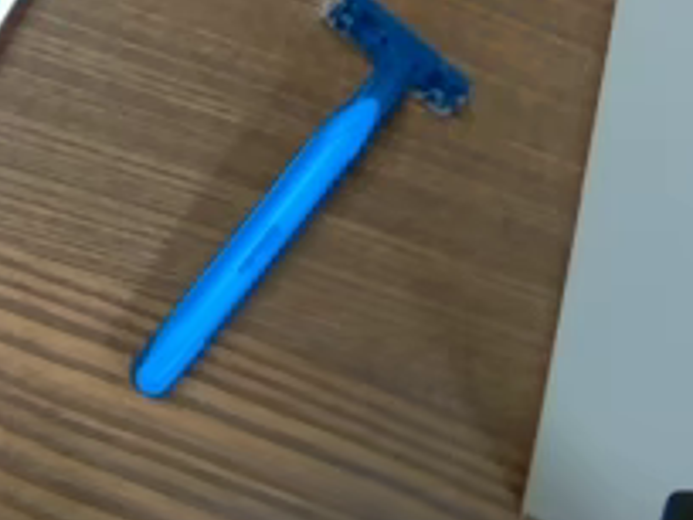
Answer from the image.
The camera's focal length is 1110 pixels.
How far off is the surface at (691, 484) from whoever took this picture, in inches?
Approximately 9.5 inches.

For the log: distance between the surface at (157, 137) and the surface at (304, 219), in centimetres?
Somewhere around 4.1 centimetres.

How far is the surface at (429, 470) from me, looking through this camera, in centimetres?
It's about 30.3 centimetres away.

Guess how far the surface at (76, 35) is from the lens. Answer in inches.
Estimated at 10.3 inches.

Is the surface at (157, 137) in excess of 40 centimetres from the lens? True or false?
False.

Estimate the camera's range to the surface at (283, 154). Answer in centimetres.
About 28.1 centimetres.

